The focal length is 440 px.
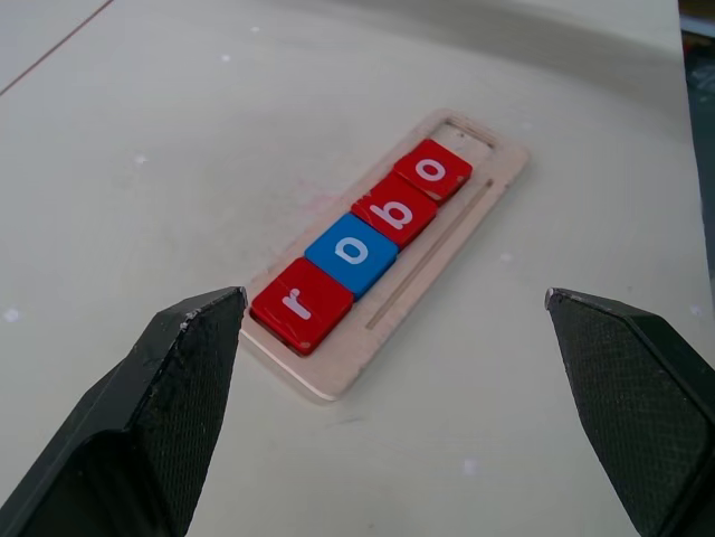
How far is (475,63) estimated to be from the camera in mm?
280

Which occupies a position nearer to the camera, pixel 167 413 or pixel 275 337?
pixel 167 413

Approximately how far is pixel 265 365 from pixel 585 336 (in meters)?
0.12

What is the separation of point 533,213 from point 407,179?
0.217ft

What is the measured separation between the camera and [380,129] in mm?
244

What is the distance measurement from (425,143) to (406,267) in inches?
2.89

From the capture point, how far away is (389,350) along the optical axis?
0.579 ft

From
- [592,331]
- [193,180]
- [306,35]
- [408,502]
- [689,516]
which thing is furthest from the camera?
[306,35]

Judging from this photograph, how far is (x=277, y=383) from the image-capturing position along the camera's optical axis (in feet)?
0.55

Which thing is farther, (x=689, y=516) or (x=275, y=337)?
(x=275, y=337)

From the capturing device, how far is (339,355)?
0.17m

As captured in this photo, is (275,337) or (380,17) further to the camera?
(380,17)

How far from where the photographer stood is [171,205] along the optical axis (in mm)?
212

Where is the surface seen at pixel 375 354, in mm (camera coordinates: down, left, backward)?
(33, -7, -173)

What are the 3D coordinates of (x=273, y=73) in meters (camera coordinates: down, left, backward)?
(-0.118, 0.051, -0.264)

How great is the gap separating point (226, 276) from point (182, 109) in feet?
0.37

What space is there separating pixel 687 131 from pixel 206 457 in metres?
0.31

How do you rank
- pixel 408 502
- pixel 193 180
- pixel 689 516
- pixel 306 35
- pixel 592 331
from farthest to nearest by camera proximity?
pixel 306 35
pixel 193 180
pixel 408 502
pixel 592 331
pixel 689 516

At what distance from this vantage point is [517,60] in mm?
284

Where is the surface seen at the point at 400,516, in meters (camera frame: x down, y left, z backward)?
(0.083, -0.014, -0.147)

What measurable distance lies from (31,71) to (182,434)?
278 millimetres

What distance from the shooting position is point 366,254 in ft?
0.62

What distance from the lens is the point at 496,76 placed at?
0.901 ft
